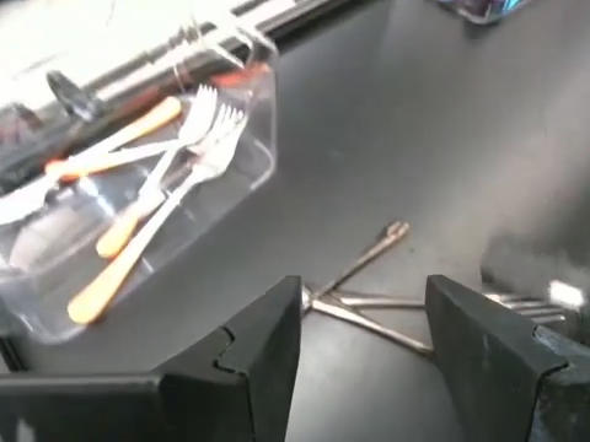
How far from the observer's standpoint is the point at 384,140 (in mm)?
369

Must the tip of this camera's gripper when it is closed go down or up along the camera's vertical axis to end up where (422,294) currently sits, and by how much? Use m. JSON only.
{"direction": "down", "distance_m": 0.033}

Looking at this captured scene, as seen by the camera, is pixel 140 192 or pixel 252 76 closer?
pixel 140 192

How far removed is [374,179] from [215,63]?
210 mm

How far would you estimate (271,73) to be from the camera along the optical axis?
422 mm

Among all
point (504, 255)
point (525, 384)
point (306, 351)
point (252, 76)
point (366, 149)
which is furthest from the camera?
point (252, 76)

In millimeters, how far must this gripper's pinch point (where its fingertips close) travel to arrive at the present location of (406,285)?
194

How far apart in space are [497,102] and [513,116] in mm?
23

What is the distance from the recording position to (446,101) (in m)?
0.393

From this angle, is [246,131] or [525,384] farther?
[246,131]

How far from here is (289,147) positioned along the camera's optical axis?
14.42 inches

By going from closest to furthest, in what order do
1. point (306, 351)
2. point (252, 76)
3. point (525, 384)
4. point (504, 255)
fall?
point (525, 384), point (306, 351), point (504, 255), point (252, 76)

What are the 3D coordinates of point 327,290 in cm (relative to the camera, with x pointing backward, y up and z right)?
(-29.0, -5.1, 2.4)

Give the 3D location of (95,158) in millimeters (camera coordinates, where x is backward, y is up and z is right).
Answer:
(-347, 52, -166)

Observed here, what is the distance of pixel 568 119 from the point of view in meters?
0.373

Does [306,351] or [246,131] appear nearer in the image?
[306,351]

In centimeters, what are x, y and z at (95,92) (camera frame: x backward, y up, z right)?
(-37.7, 11.7, -18.0)

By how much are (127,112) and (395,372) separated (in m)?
0.318

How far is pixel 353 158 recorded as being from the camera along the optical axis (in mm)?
358

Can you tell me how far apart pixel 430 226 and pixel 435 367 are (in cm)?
11.2

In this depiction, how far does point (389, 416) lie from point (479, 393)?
192 mm

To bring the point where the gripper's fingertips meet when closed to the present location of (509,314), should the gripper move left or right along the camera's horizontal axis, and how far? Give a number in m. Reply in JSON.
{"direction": "right", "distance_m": 0.024}

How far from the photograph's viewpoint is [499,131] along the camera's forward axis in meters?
0.369

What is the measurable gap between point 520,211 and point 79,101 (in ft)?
1.298

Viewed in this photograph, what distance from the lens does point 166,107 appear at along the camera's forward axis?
1.243ft

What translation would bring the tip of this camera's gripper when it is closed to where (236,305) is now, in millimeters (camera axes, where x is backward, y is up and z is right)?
(-179, -40, -60)

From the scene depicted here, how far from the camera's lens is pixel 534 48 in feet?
1.421
